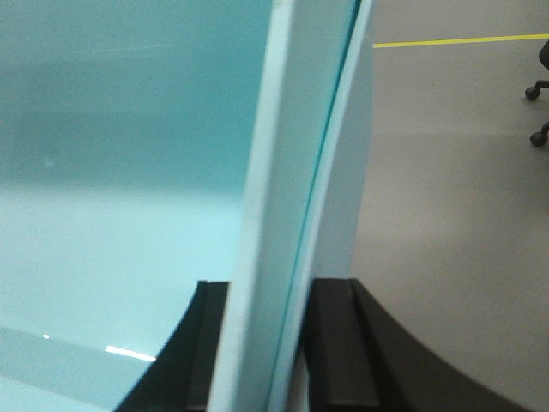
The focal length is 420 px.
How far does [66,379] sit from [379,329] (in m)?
0.19

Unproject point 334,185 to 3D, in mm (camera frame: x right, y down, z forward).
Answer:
(19, -2, 130)

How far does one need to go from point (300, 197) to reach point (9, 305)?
21.0 cm

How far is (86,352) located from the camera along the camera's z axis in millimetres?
219

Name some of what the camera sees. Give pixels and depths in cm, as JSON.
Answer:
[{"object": "light-blue bin", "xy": [129, 172], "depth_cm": 22.6}]

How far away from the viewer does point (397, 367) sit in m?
0.07

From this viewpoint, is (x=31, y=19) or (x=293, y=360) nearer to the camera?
(x=293, y=360)

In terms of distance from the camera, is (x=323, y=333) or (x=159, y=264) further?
(x=159, y=264)

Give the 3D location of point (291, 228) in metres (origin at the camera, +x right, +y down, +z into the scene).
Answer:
(0.004, 0.009, 0.100)

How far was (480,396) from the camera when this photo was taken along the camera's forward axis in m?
0.07

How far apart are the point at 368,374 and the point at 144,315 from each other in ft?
0.54

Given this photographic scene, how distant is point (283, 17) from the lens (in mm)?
82

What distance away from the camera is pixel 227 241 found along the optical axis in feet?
0.74

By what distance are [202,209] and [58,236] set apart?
0.08 meters

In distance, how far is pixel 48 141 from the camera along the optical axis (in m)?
0.29

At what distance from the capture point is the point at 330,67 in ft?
0.38

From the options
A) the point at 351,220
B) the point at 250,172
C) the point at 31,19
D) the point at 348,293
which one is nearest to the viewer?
the point at 250,172

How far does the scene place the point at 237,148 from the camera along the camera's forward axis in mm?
223
